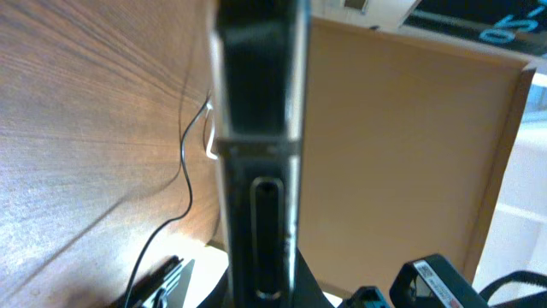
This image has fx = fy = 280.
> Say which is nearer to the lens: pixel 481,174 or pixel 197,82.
Looking at pixel 481,174 and pixel 197,82, what sits nearer the lens is pixel 197,82.
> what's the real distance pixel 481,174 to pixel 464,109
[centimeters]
Measured point to point, pixel 481,174 and pixel 464,109 are 20.7 cm apart.
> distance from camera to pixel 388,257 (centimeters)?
The camera is separated from pixel 388,257 by 88.5 cm.
